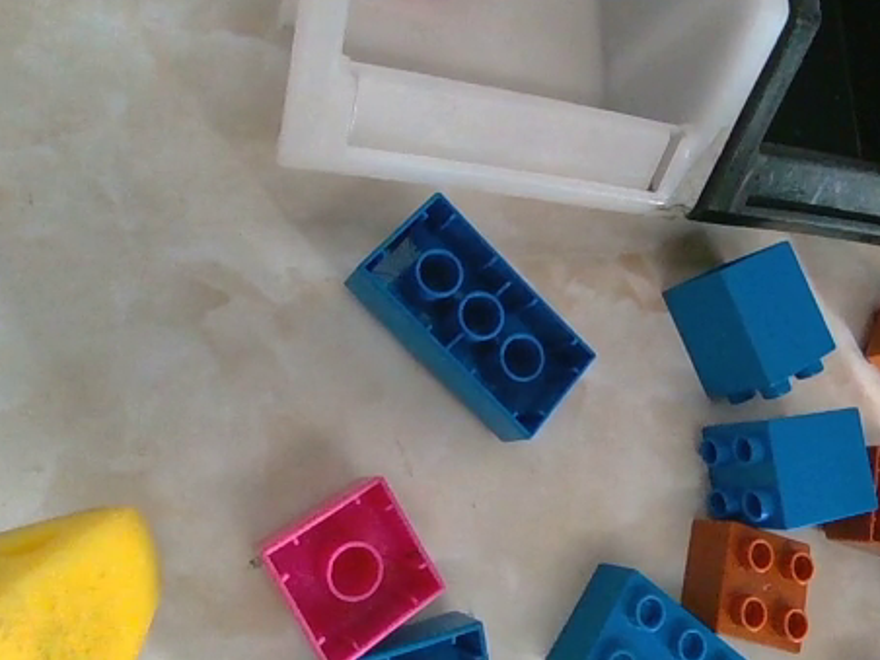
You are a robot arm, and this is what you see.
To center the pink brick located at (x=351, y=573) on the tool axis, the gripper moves 1.7 inches left and 2.7 inches down.
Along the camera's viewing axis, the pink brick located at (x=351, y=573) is 7.0 inches out.
